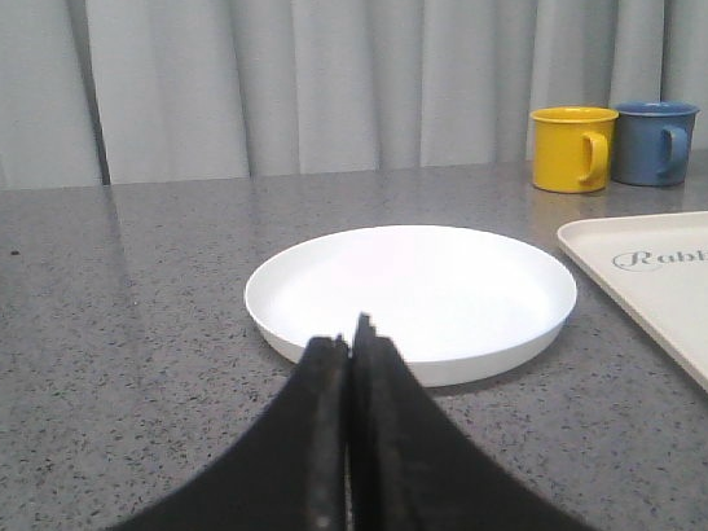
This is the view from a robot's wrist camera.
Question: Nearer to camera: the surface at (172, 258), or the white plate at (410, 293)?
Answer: The white plate at (410, 293).

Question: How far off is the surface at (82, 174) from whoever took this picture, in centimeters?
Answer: Around 68.6 cm.

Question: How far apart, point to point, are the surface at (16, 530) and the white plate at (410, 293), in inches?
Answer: Around 9.4 in.

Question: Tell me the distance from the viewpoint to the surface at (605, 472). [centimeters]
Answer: Around 24.1 cm.

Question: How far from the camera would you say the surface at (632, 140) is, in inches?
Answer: Around 22.9 in.

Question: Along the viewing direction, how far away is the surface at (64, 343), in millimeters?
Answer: Around 357 mm.

